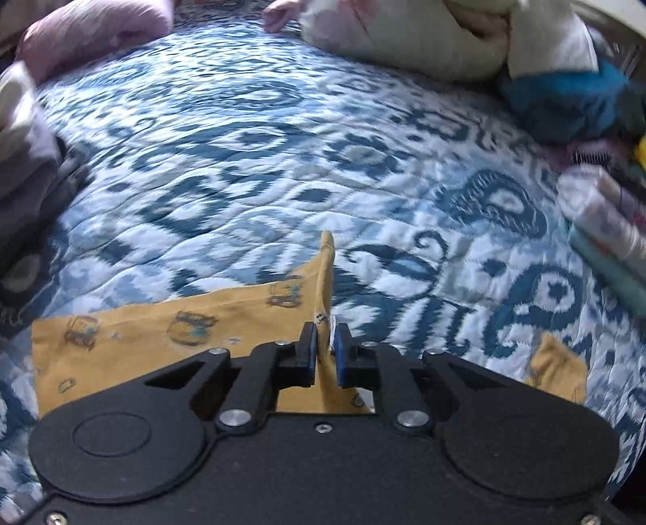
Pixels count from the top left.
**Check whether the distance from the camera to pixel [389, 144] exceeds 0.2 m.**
Yes

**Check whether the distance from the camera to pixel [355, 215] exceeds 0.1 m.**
Yes

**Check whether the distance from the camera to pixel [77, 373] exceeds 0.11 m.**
Yes

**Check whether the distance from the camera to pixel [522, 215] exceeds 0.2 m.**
Yes

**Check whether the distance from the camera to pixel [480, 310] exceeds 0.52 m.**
No

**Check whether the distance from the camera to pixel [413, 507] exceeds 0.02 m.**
Yes

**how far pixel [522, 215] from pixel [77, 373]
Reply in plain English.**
It comes to 0.515 m.

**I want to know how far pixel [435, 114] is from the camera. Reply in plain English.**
Looks like 0.486 m.

